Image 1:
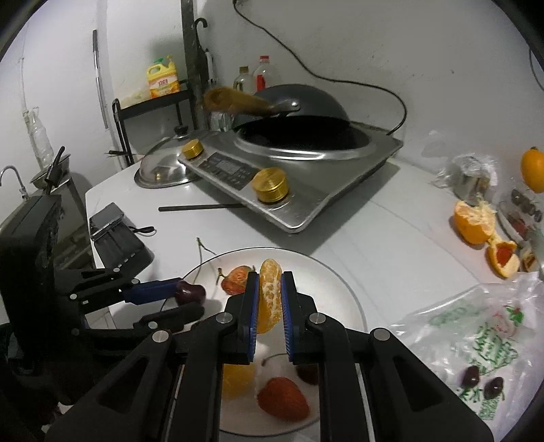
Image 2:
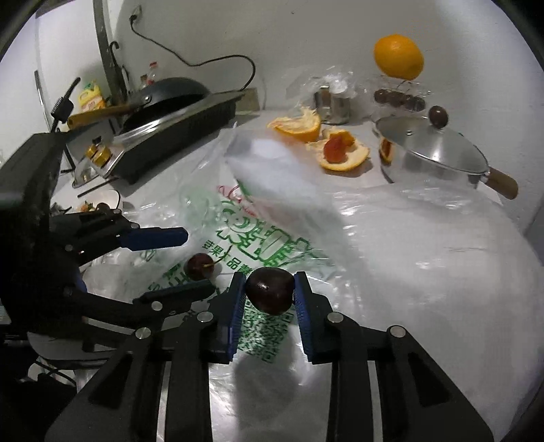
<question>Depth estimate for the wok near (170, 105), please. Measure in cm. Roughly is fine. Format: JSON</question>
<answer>{"value_cm": 43}</answer>
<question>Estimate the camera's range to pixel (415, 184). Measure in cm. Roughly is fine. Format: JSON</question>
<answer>{"value_cm": 20}</answer>
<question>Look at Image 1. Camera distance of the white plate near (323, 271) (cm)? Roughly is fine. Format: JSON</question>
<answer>{"value_cm": 20}</answer>
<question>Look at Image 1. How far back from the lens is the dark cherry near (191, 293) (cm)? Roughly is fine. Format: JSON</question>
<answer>{"value_cm": 16}</answer>
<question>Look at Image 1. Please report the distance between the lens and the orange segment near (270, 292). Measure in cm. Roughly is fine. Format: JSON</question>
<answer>{"value_cm": 12}</answer>
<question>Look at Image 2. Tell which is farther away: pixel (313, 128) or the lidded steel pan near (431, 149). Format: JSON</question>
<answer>{"value": "pixel (313, 128)"}</answer>
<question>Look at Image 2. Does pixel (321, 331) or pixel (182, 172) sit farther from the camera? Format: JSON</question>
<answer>{"value": "pixel (182, 172)"}</answer>
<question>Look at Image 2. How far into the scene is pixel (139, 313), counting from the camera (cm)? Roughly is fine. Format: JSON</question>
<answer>{"value_cm": 9}</answer>
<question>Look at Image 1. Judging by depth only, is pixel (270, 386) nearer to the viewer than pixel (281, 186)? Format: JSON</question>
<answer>{"value": true}</answer>
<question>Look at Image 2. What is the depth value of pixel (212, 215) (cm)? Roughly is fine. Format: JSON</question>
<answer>{"value_cm": 21}</answer>
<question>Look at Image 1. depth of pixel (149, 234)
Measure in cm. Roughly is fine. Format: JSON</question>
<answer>{"value_cm": 31}</answer>
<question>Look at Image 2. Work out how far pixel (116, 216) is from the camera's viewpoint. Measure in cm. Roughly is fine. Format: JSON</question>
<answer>{"value_cm": 14}</answer>
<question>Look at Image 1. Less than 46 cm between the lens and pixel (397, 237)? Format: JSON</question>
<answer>{"value": true}</answer>
